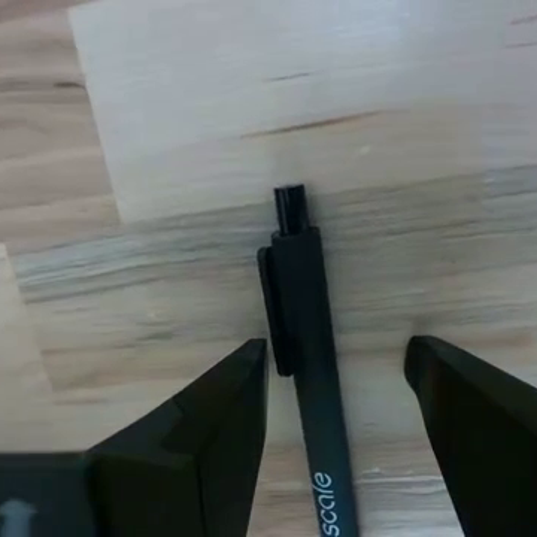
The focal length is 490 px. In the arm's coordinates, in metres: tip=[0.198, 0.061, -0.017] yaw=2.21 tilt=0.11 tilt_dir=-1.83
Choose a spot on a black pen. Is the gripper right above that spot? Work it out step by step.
Black pen: at (293, 260)
Where the gripper would land: (340, 358)
Offset right in the picture: about -0.010 m
Offset up in the picture: about 0.024 m
Picture right, in the arm's axes = (cos(yaw), sin(yaw)) = (cos(2.21), sin(2.21)) = (-0.597, 0.803)
Picture up, in the arm's axes = (-sin(yaw), cos(yaw)) = (-0.803, -0.597)
Move = offset right * picture right + offset up * picture up = -0.010 * (-0.597, 0.803) + 0.024 * (-0.803, -0.597) = (-0.013, -0.022) m
Target = tip + move = (0.198, 0.061) + (-0.013, -0.022) = (0.185, 0.039) m
Length of the move = sqrt((-0.013)^2 + (-0.022)^2) = 0.026 m
Lined up (within 0.02 m)? 0.026 >= 0.02, so no
